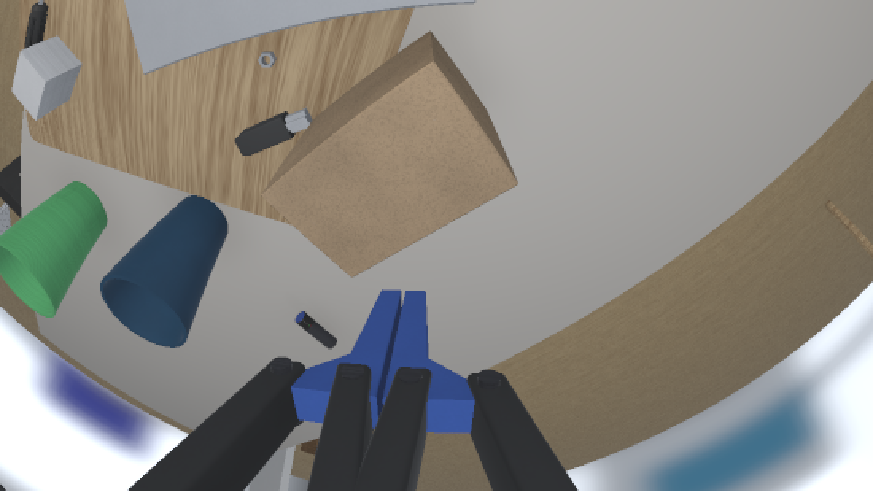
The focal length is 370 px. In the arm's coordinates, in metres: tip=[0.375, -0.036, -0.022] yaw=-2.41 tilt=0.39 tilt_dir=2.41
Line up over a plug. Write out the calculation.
Plug: pixel (272, 131)
Where the gripper would land: (409, 206)
Offset right in the image ≈ -0.092 m
Offset up in the image ≈ 0.004 m
Image right, in the arm's axes = (cos(yaw), sin(yaw)) = (cos(-2.41), sin(-2.41)) = (-0.744, -0.668)
Image up, in the arm's axes = (-sin(yaw), cos(yaw)) = (0.668, -0.744)
Move = offset right × image right + offset up × image up = -0.092 × (-0.744, -0.668) + 0.004 × (0.668, -0.744) = (0.071, 0.058) m
Goal = tip + move = (0.375, -0.036) + (0.071, 0.058) = (0.446, 0.022) m
Distance to move = √(0.071² + 0.058²) = 0.092 m
Already lined up (within 0.02 m)? 0.092 ≥ 0.02, so no
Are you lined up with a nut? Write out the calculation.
Nut: pixel (263, 62)
Where the gripper would land: (409, 206)
Offset right in the image ≈ -0.095 m
Offset up in the image ≈ 0.048 m
Image right, in the arm's axes = (cos(yaw), sin(yaw)) = (cos(-2.41), sin(-2.41)) = (-0.744, -0.668)
Image up, in the arm's axes = (-sin(yaw), cos(yaw)) = (0.668, -0.744)
Move = offset right × image right + offset up × image up = -0.095 × (-0.744, -0.668) + 0.048 × (0.668, -0.744) = (0.103, 0.028) m
Goal = tip + move = (0.375, -0.036) + (0.103, 0.028) = (0.478, -0.008) m
Distance to move = √(0.103² + 0.028²) = 0.107 m
Lined up (within 0.02 m)? 0.107 ≥ 0.02, so no
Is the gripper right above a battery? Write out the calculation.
Battery: pixel (315, 329)
Where the gripper would land: (409, 206)
Offset right in the image ≈ -0.102 m
Offset up in the image ≈ -0.204 m
Image right, in the arm's axes = (cos(yaw), sin(yaw)) = (cos(-2.41), sin(-2.41)) = (-0.744, -0.668)
Image up, in the arm's axes = (-sin(yaw), cos(yaw)) = (0.668, -0.744)
Move = offset right × image right + offset up × image up = -0.102 × (-0.744, -0.668) + (-0.204) × (0.668, -0.744) = (-0.060, 0.220) m
Goal = tip + move = (0.375, -0.036) + (-0.060, 0.220) = (0.315, 0.184) m
Distance to move = √((-0.060)² + 0.220²) = 0.228 m
Lined up (within 0.02 m)? 0.228 ≥ 0.02, so no
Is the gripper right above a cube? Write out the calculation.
Cube: pixel (48, 77)
Where the gripper would land: (409, 206)
Offset right in the image ≈ -0.269 m
Offset up in the image ≈ 0.083 m
Image right, in the arm's axes = (cos(yaw), sin(yaw)) = (cos(-2.41), sin(-2.41)) = (-0.744, -0.668)
Image up, in the arm's axes = (-sin(yaw), cos(yaw)) = (0.668, -0.744)
Move = offset right × image right + offset up × image up = -0.269 × (-0.744, -0.668) + 0.083 × (0.668, -0.744) = (0.256, 0.118) m
Goal = tip + move = (0.375, -0.036) + (0.256, 0.118) = (0.631, 0.082) m
Distance to move = √(0.256² + 0.118²) = 0.282 m
Lined up (within 0.02 m)? 0.282 ≥ 0.02, so no
